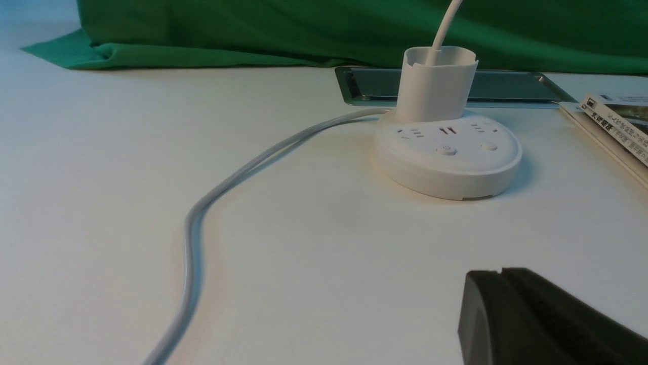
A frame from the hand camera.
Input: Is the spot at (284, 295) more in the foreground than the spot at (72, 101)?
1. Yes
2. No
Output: 1
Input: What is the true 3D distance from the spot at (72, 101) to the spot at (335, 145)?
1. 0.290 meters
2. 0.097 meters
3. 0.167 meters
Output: 1
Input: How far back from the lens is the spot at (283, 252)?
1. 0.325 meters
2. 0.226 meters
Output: 1
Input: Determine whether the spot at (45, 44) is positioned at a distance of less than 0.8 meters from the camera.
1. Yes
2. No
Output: 1
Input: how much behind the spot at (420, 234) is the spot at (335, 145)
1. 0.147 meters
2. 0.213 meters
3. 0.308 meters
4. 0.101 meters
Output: 4
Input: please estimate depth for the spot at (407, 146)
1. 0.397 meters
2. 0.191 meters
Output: 1
